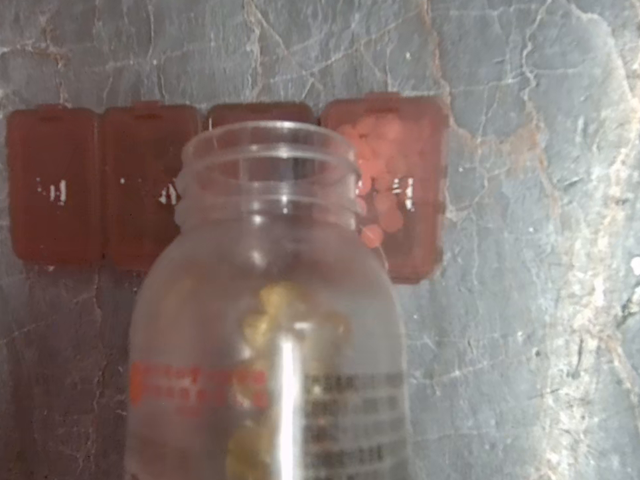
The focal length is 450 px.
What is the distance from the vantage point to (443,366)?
13.0 cm

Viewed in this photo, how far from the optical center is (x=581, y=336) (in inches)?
5.00

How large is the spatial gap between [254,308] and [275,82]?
8.5 cm

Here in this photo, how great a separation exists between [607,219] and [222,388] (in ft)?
0.362

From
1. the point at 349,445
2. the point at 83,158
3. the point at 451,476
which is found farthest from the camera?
the point at 451,476

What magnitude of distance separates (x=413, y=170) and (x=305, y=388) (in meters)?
0.061

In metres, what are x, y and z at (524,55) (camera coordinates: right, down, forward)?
(0.052, -0.045, 0.125)

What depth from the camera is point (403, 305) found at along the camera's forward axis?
0.130 metres

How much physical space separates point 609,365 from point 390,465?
0.087 m

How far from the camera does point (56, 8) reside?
136mm

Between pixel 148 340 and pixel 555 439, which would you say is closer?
pixel 148 340

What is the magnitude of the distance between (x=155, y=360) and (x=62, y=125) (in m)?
0.077

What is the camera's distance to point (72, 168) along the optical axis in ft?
0.366

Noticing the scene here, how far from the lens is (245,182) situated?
7.4 cm

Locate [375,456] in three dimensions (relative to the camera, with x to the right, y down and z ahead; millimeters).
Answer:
(8, 29, 65)

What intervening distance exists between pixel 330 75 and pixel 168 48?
0.164 feet

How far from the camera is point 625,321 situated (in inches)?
4.96

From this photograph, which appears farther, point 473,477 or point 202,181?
point 473,477

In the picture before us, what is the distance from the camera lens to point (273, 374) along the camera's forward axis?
0.199 ft

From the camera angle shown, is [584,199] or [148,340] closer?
[148,340]

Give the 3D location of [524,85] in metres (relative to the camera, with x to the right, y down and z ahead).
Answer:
(0.052, -0.037, 0.125)

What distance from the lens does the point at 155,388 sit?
64 mm

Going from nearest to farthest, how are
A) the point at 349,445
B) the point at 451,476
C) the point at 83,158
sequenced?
the point at 349,445
the point at 83,158
the point at 451,476
